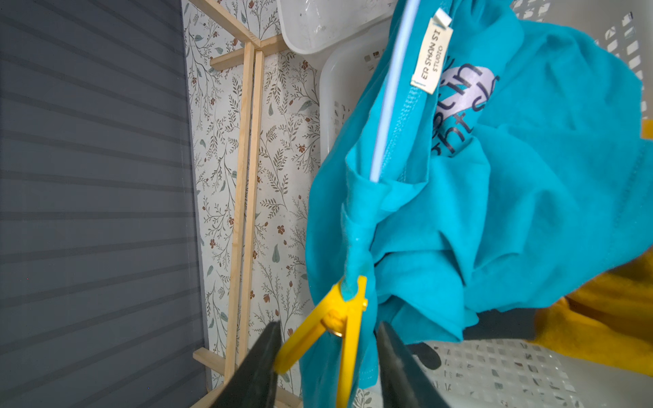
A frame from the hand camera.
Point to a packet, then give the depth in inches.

packet not visible

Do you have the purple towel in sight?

no

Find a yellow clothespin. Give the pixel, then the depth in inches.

<339, 317>, 3.8 inches

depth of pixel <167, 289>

about 19.3 inches

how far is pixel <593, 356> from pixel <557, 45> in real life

about 7.9 inches

